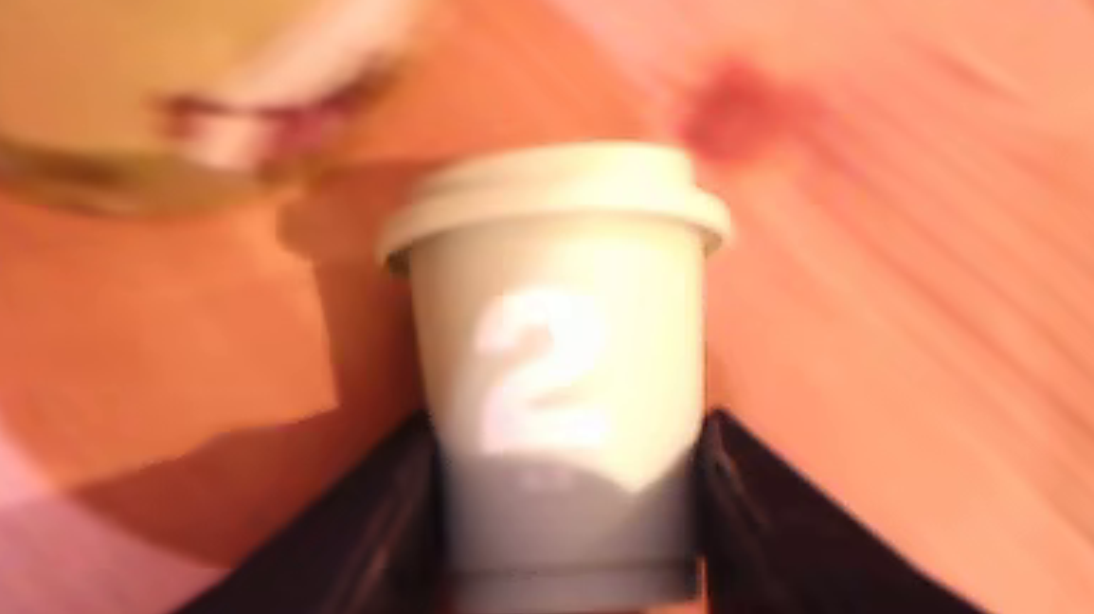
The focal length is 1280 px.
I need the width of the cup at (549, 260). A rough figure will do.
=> Roughly 3 centimeters.
